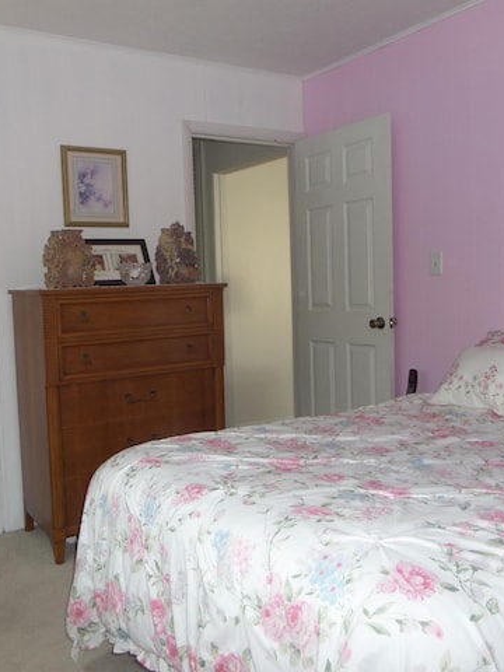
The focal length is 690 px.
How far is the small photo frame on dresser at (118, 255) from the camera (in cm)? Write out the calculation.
Opposite edges: (85, 239), (155, 282)
Physical size: about 40.0 cm
Apparent size = sqrt((155 - 85)^2 + (282 - 239)^2) = 82 px
Depth = focal length * physical size / apparent size = 690 * 40.0 / 82 = 336.6 cm
